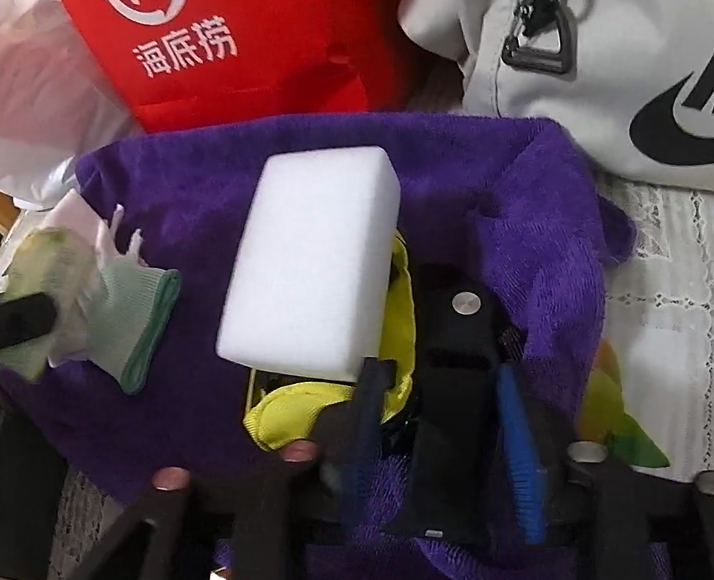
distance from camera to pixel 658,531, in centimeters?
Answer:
Approximately 5.6 cm.
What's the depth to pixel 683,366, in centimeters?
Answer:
It's roughly 13.3 cm from the lens.
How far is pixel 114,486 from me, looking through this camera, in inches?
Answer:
Pixel 114,486 sits about 6.9 in away.
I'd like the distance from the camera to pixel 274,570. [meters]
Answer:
That's 0.054 m.
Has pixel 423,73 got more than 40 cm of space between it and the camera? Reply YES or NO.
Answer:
NO
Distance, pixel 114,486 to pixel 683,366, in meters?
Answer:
About 0.267 m.
